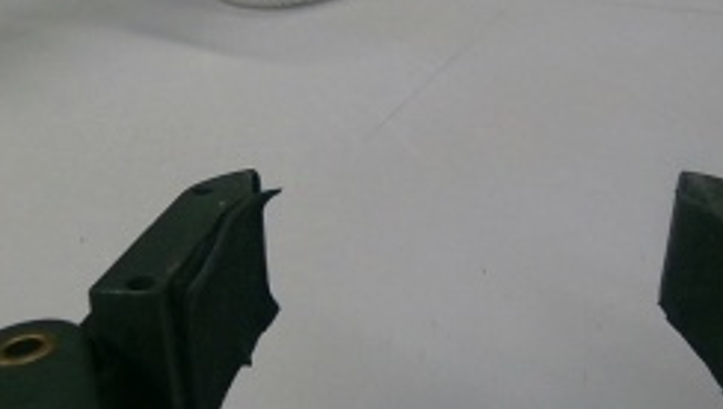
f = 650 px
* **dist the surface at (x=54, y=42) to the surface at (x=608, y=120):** 33.8cm
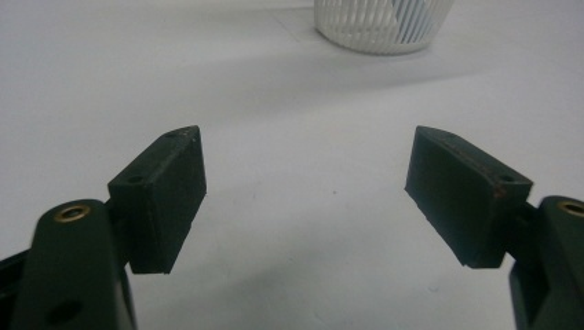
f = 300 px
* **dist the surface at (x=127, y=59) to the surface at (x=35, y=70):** 5.9cm
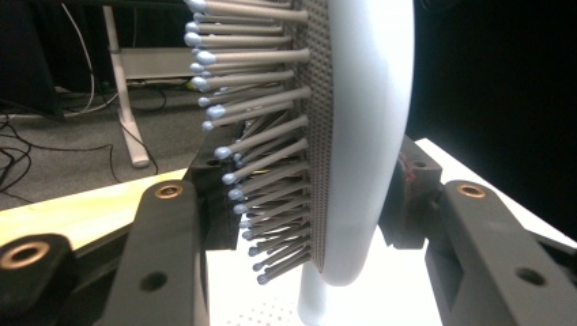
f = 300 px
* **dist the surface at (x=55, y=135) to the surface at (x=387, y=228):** 171.9cm
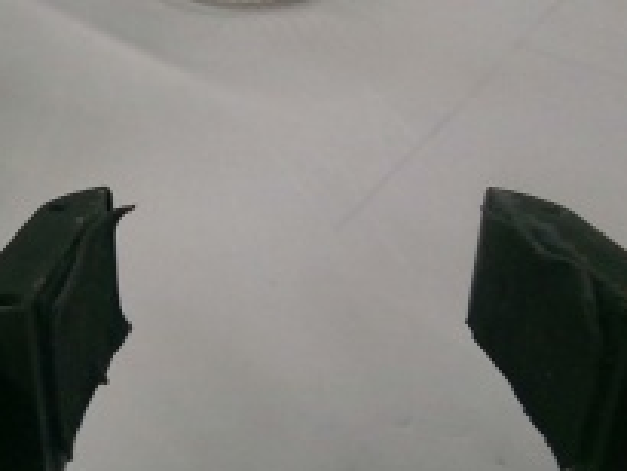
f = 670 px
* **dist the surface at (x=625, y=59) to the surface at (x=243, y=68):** 15.5cm
